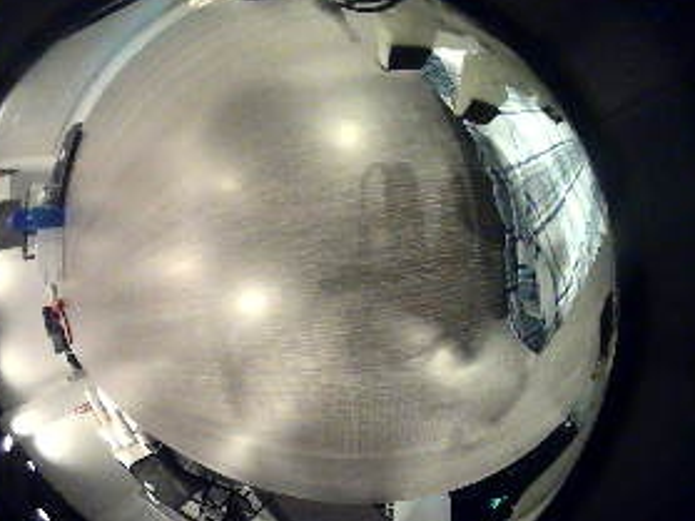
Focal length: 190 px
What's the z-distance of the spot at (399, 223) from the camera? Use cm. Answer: 10.0 cm.
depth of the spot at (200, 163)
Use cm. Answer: 10.4 cm.
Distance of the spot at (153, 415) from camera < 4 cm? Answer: No.
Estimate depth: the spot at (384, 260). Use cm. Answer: 10.0 cm.
